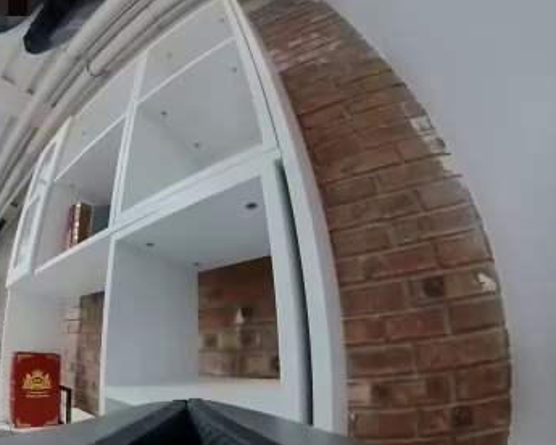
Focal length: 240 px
farther from lens, the brick wall at (394,224) or the spot at pixel (23,178): the spot at pixel (23,178)
distance from camera to the spot at pixel (113,242): 0.331 metres
depth at the spot at pixel (126,279): 0.327 metres
point-to-point distance the brick wall at (394,224)–the spot at pixel (403,384): 0.303 metres
